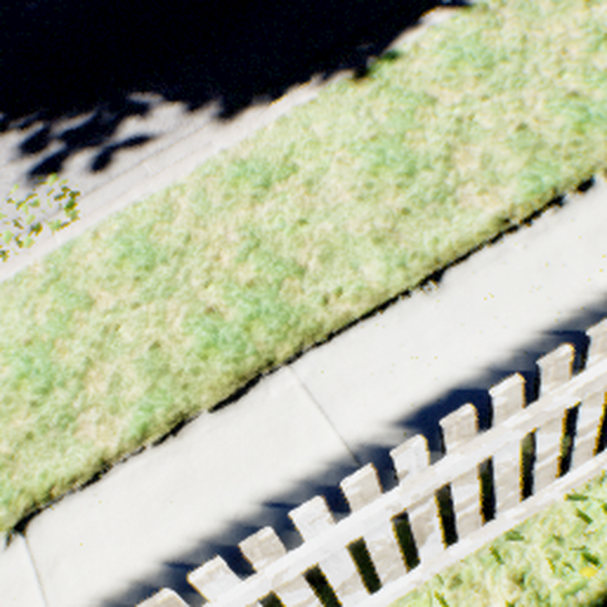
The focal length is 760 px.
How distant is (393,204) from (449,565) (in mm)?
2412

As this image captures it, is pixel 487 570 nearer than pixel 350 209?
Yes

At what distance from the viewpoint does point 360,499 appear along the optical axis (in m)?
2.54

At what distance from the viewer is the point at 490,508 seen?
3.52 metres

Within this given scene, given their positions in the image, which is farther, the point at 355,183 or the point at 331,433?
the point at 355,183

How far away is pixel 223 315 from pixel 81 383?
0.97m

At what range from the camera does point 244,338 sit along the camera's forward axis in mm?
4504

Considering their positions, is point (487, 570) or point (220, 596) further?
point (487, 570)

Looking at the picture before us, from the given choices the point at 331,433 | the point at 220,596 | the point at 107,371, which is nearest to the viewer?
the point at 220,596

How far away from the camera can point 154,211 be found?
5.42m

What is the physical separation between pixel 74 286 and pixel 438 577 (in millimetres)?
3101

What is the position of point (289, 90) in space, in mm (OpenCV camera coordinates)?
(-128, -1566, 6115)

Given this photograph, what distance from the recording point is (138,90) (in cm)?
661

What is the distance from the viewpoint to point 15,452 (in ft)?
14.3

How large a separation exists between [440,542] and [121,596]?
1.65 m

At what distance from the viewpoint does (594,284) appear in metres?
4.21

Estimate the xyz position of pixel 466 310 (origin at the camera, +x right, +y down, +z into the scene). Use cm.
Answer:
(89, 7, 429)

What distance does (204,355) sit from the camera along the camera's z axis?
4.49 metres

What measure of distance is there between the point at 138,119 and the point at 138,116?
30 millimetres

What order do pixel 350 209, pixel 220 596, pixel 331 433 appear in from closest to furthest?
1. pixel 220 596
2. pixel 331 433
3. pixel 350 209

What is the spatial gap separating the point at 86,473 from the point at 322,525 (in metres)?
2.08

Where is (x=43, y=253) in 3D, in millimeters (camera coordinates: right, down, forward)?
(-1866, -323, 5422)

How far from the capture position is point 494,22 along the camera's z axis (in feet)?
19.1
